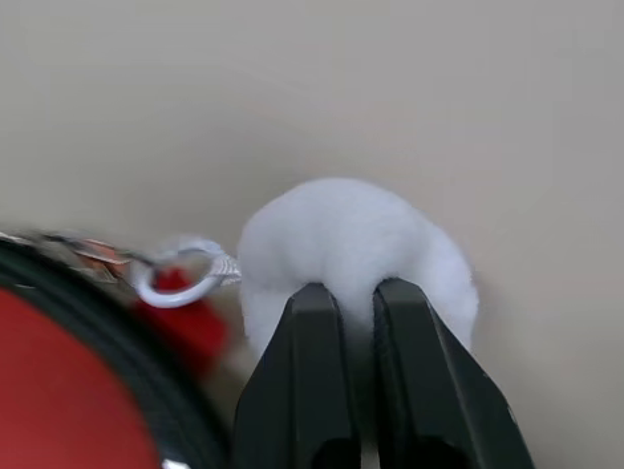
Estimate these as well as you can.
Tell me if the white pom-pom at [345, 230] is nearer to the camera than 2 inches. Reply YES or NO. NO
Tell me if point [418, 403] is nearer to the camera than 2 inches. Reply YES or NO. NO
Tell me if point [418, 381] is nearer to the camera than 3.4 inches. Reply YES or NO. YES
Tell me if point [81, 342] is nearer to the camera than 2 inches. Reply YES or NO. NO
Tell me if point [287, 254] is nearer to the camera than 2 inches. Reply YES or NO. NO
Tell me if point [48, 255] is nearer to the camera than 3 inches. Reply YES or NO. NO
